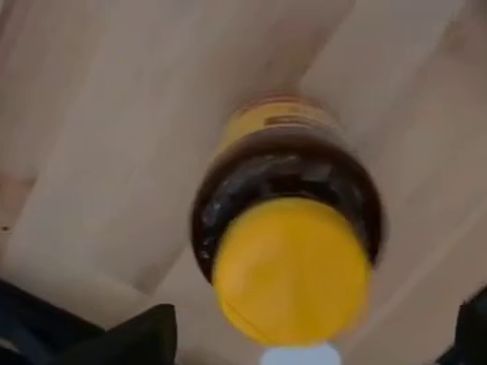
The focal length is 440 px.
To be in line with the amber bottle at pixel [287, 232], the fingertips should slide 1 centimetre left.
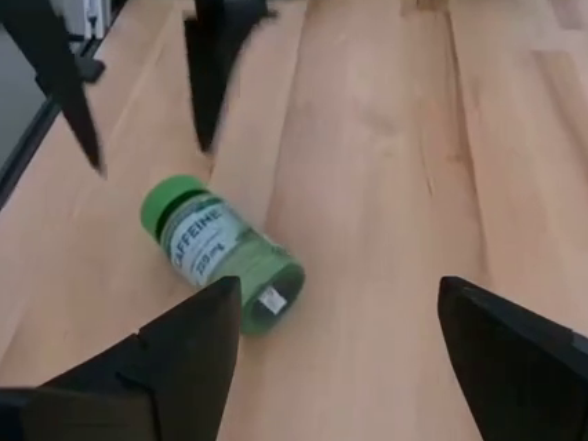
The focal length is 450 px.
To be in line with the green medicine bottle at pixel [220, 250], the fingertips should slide 5 centimetres left.
